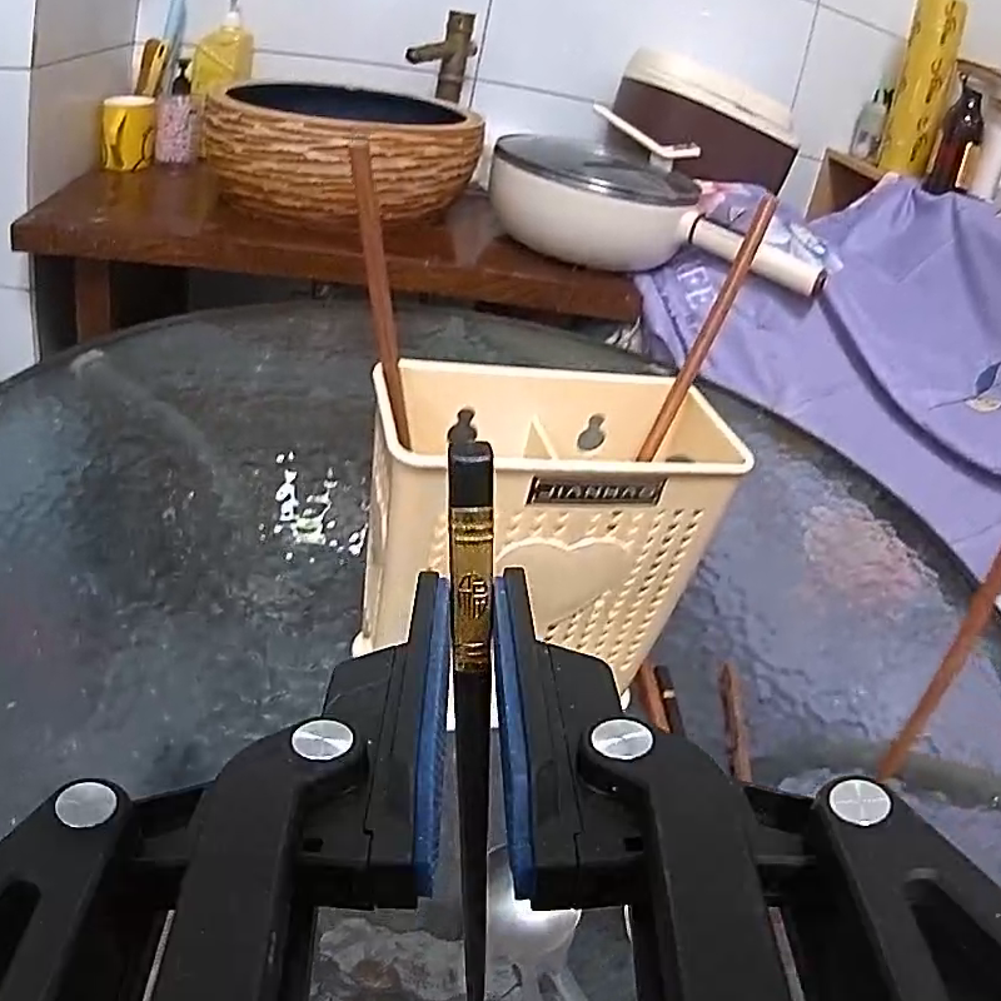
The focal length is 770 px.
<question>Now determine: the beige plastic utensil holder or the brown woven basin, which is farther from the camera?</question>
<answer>The brown woven basin</answer>
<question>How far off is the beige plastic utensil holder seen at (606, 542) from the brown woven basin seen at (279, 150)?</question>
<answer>71.7 centimeters</answer>
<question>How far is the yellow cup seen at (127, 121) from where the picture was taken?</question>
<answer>102.5 centimeters</answer>
